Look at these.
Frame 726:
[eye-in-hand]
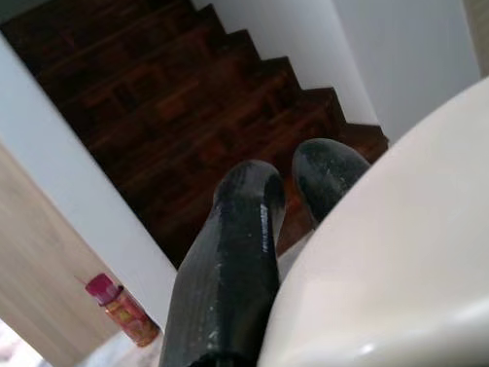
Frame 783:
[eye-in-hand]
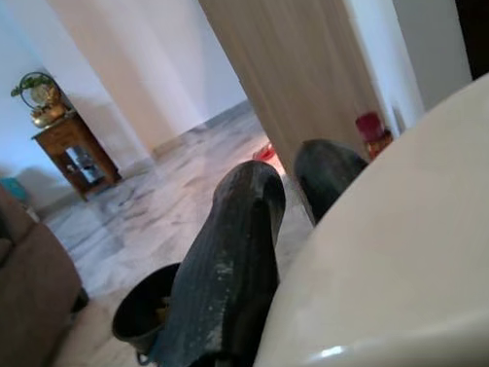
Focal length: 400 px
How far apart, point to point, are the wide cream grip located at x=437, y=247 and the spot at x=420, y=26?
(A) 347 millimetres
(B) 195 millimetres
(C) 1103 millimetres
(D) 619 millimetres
C
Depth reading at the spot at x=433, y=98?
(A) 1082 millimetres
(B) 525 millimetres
A
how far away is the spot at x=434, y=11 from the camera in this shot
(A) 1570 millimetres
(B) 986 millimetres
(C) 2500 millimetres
B
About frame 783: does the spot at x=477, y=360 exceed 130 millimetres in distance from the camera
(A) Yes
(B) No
B
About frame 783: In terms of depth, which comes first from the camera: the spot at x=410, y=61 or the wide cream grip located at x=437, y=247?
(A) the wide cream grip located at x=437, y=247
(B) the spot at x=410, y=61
A
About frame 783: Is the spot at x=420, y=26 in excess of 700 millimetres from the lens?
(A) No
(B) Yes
B
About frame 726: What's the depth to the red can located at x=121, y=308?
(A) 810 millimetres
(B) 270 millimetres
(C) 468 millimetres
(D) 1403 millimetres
D
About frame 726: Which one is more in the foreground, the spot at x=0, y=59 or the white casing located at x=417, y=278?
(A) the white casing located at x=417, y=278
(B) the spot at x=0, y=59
A
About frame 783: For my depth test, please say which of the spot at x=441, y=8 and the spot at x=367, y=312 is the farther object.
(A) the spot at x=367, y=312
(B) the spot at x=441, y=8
B
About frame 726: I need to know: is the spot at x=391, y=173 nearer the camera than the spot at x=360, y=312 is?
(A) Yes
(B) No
B
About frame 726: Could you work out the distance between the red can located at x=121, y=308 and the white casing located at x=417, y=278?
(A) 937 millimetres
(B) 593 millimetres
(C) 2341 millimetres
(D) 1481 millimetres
D
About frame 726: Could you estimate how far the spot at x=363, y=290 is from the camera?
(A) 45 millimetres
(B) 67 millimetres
B
